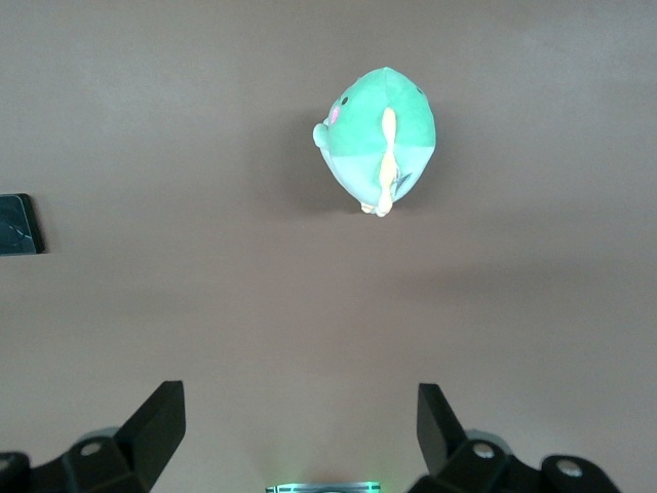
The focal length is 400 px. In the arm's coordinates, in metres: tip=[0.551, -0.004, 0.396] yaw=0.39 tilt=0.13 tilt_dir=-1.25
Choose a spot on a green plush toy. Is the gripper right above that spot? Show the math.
Green plush toy: at (375, 139)
Where the gripper would land: (322, 220)
Error right in the picture ≈ 0.051 m
Error up in the picture ≈ 0.105 m
Picture right, in the arm's axes = (cos(yaw), sin(yaw)) = (cos(0.39), sin(0.39)) = (0.925, 0.380)
Picture up, in the arm's axes = (-sin(yaw), cos(yaw)) = (-0.380, 0.925)
Move = error right * picture right + error up * picture up = 0.051 * (0.925, 0.380) + 0.105 * (-0.380, 0.925) = (0.007, 0.117) m
New position = tip + move = (0.551, -0.004) + (0.007, 0.117) = (0.558, 0.113) m
Distance to move = sqrt(0.007^2 + 0.117^2) = 0.117 m
Lined up (within 0.02 m)? 0.117 >= 0.02, so no
